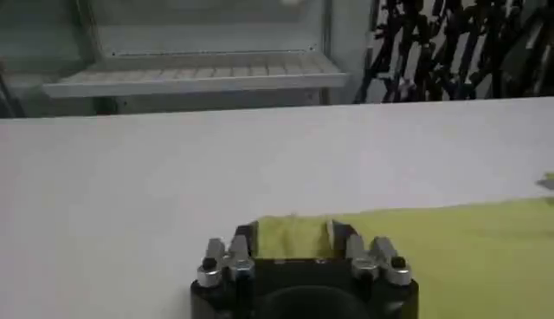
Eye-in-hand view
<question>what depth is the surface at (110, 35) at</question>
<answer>110.4 centimetres.</answer>
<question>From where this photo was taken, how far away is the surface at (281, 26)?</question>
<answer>114.7 centimetres.</answer>
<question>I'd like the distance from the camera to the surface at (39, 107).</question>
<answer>82.0 centimetres.</answer>
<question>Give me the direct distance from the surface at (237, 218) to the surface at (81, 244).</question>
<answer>11.5 centimetres.</answer>
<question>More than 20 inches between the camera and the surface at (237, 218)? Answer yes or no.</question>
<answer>No.</answer>
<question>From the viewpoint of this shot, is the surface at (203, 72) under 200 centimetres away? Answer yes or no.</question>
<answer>Yes.</answer>
